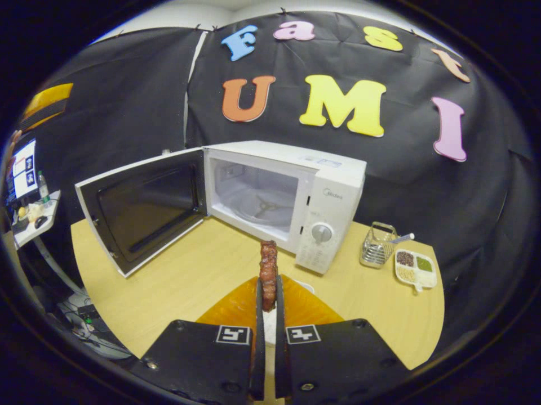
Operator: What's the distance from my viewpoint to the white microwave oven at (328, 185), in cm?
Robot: roughly 29.9cm
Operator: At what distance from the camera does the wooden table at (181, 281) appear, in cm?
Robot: roughly 33.4cm
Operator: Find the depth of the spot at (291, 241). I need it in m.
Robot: roughly 0.428m
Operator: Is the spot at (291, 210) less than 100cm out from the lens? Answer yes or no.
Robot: yes
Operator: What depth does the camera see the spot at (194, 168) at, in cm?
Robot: roughly 45.0cm
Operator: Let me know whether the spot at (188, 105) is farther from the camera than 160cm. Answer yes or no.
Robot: no
